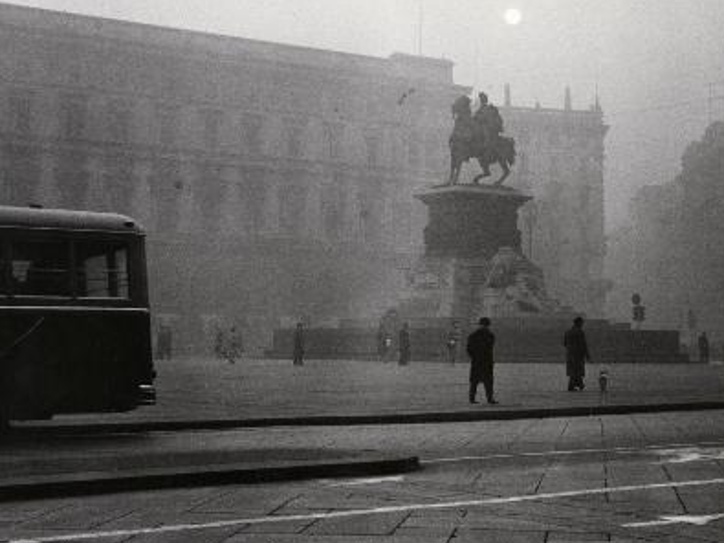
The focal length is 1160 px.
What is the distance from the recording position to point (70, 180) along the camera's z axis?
263 feet

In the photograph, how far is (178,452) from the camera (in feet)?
33.6

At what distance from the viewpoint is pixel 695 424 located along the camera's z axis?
47.3 feet

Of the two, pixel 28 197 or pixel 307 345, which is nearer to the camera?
pixel 307 345

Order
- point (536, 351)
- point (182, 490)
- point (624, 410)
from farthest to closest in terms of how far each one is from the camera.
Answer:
point (536, 351) → point (624, 410) → point (182, 490)

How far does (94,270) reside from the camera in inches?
519

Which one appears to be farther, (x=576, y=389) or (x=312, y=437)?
(x=576, y=389)

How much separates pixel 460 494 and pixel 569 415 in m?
8.57

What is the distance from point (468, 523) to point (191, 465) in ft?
10.4

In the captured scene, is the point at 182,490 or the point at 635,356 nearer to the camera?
the point at 182,490

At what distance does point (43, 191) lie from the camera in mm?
78944

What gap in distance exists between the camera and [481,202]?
1542 inches

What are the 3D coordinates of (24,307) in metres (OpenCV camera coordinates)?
(-3.59, 0.38, 12.58)

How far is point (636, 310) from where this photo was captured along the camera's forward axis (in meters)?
40.3

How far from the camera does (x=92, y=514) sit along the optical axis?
727 centimetres

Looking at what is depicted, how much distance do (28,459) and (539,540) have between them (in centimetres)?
524

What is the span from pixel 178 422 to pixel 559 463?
18.1 feet

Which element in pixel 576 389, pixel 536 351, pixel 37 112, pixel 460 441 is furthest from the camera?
pixel 37 112

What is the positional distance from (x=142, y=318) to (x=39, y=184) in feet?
225

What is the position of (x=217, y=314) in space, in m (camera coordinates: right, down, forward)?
(-9.19, 2.75, 74.48)

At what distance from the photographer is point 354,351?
42.8m

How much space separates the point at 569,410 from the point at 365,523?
32.7 feet

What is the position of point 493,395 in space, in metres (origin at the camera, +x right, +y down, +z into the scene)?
(2.17, 2.04, 19.03)
